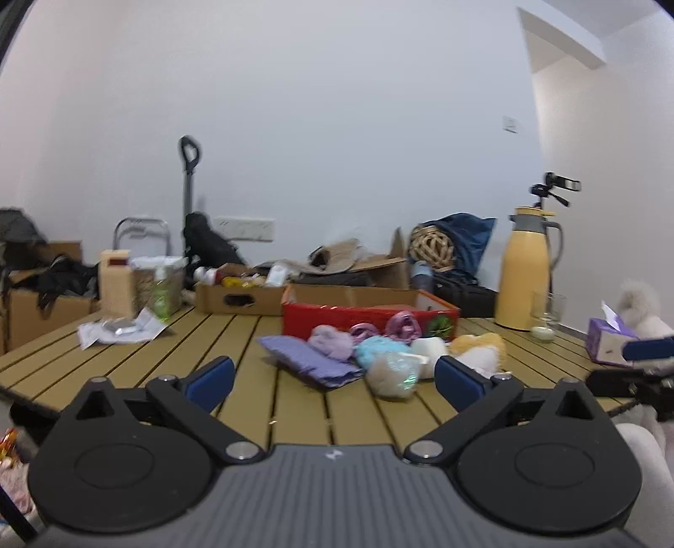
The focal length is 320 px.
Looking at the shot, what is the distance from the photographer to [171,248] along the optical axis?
1.21 metres

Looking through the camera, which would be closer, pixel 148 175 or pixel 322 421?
pixel 322 421

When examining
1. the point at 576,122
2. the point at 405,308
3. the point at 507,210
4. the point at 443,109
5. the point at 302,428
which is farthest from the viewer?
the point at 576,122

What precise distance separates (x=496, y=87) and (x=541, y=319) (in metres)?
1.38

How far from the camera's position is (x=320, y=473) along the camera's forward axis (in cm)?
5.3

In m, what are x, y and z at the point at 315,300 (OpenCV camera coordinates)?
(-0.047, 0.046, 0.745)

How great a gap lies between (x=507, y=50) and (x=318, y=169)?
4.575ft

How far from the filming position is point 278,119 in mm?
1197

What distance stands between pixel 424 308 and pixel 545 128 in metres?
2.69

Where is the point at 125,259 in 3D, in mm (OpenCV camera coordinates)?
(-433, -44, 543)

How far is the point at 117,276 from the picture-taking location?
21.01 inches

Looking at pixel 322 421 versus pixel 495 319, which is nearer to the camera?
pixel 322 421

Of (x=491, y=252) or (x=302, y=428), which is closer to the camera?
(x=302, y=428)

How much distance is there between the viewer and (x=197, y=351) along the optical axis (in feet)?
1.50

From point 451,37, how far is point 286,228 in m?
1.36

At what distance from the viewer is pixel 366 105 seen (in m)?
1.23

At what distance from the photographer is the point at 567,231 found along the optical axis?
1.99 metres

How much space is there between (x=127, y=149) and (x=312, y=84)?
2.940 ft

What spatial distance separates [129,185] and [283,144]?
722 mm

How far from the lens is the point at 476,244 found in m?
1.16

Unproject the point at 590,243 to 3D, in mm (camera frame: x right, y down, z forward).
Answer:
(1902, -285, 1753)

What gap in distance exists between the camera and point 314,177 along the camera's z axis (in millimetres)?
1251

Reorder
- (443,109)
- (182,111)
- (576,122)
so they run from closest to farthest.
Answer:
(182,111) < (443,109) < (576,122)
